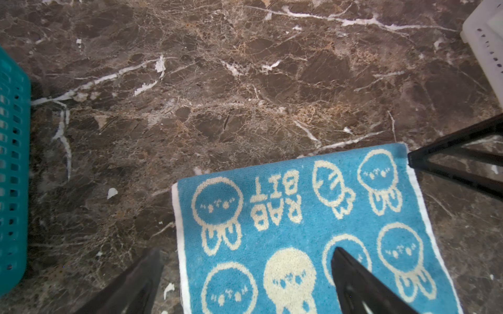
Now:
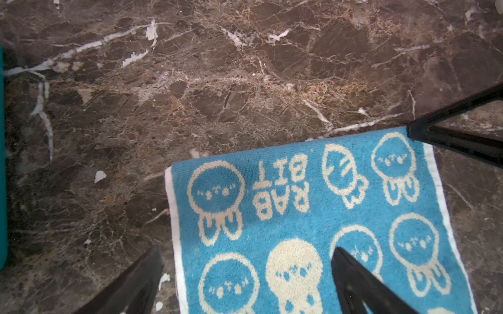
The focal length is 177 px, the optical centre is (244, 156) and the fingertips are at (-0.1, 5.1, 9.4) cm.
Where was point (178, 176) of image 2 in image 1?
[184, 191]
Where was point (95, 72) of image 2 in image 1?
[110, 100]
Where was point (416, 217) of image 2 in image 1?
[401, 226]
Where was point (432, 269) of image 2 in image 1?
[418, 275]
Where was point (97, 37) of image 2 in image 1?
[113, 70]
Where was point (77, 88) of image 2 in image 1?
[94, 114]
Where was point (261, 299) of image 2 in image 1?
[260, 306]
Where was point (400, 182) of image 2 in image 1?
[384, 194]
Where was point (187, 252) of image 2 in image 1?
[191, 261]
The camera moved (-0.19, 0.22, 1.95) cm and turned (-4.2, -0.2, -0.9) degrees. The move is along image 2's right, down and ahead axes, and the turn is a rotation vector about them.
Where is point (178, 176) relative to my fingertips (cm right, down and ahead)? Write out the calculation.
Same point in image 1: (184, 191)
Lens distortion: small
Corrected for the turn = (184, 191) rotated by (4.2, 0.2, 0.9) degrees = (185, 177)
Parallax in x = 185 - 178 = 7 px, too small to triangulate
Depth ≈ 15.4 cm
Right of the camera ≈ -5.8 cm
Down from the camera ≈ 1.6 cm
Offset = (right, down, depth) - fingertips = (-5.8, 1.6, 15.4) - (-0.1, 5.1, 9.4) = (-5.7, -3.5, 6.0) cm
Between the fingers? no
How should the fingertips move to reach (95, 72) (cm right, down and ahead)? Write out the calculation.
Same point in image 1: (110, 100)
Lens distortion: small
Corrected for the turn = (110, 100) rotated by (4.2, 0.2, 0.9) degrees = (108, 83)
Parallax in x = 108 - 95 = 13 px
Pixels from centre = 108 - 244 = -136 px
Depth = (focal length · move right - pixels from centre · move ahead) / parallax = (177 · (-0.19) - (-136) · 1.95) / 13 = (-33.63 - (-265.2)) / 13 = 231.57 / 13 = 17.8 cm
Right of the camera ≈ -15.1 cm
Down from the camera ≈ -8.0 cm
Offset = (right, down, depth) - fingertips = (-15.1, -8.0, 17.8) - (-0.1, 5.1, 9.4) = (-15.0, -13.1, 8.4) cm
Between the fingers? no
